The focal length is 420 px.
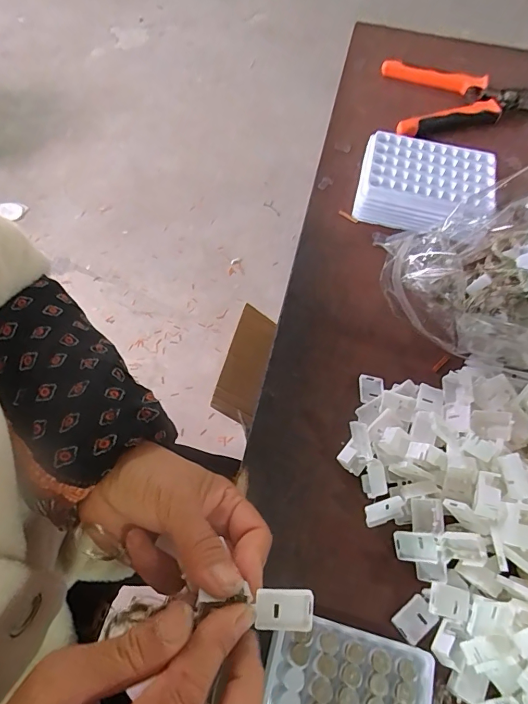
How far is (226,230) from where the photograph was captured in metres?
1.418

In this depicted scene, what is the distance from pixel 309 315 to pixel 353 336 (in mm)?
44

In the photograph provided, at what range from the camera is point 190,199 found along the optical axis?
1456 mm

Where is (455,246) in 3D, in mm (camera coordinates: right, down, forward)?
(172, -94, 395)

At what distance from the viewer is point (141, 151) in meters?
1.520

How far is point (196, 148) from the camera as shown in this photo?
1586 mm

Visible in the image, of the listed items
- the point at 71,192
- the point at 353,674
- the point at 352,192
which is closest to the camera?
the point at 353,674

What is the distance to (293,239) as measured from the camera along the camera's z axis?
1.454 m

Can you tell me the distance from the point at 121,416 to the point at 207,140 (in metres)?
1.595

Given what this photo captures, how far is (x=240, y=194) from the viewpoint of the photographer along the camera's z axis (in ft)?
4.940

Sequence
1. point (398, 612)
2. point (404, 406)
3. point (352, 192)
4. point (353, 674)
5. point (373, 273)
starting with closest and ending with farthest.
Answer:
point (353, 674)
point (398, 612)
point (404, 406)
point (373, 273)
point (352, 192)

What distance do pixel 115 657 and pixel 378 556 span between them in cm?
19.4

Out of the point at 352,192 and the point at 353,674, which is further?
the point at 352,192

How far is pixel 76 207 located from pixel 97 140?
0.269m

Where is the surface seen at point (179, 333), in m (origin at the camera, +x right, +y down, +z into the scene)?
(-0.252, -0.051, 1.230)

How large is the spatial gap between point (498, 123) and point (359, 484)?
18.60 inches

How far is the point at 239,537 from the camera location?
226 mm

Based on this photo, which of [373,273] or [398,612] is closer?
[398,612]

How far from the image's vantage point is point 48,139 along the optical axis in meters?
1.570

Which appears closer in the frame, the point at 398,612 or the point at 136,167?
the point at 398,612

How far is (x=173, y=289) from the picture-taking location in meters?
1.281

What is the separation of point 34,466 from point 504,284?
0.351 metres

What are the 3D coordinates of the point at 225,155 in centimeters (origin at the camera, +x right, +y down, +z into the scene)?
(-14.5, -71.5, 158.7)
